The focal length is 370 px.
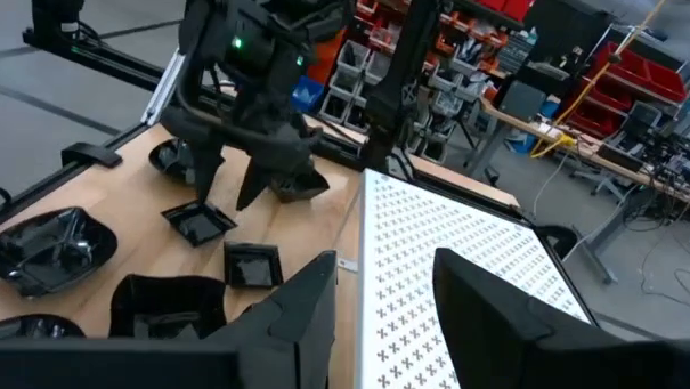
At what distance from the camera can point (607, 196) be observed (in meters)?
3.903

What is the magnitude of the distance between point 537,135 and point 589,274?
1.090 meters

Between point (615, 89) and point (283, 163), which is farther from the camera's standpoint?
point (615, 89)

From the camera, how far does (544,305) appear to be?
70mm

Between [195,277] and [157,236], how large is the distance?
0.099m

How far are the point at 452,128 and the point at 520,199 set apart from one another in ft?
3.845

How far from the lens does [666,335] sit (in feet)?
7.120

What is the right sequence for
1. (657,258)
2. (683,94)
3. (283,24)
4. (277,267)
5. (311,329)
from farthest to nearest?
1. (683,94)
2. (657,258)
3. (277,267)
4. (283,24)
5. (311,329)

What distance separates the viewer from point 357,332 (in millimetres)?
229

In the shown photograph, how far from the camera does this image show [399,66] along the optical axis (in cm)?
59.8

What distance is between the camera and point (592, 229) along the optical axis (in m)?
2.981

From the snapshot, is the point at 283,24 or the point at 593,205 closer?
the point at 283,24

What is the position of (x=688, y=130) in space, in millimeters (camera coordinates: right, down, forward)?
(3606, -671, 3861)

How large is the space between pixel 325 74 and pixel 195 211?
2156 millimetres

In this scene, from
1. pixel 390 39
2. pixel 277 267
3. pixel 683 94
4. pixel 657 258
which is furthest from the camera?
pixel 683 94

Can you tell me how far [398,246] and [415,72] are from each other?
397 mm

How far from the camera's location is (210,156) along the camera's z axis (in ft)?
1.260

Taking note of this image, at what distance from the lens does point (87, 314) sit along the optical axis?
0.304 m

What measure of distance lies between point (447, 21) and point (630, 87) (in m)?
3.190

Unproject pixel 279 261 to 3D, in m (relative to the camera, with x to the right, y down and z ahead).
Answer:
(-0.075, 0.078, 0.427)

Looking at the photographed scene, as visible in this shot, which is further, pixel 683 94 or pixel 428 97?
pixel 683 94

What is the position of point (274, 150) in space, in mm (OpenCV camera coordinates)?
(-71, -45, 374)

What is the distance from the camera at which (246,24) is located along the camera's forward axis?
1.101ft
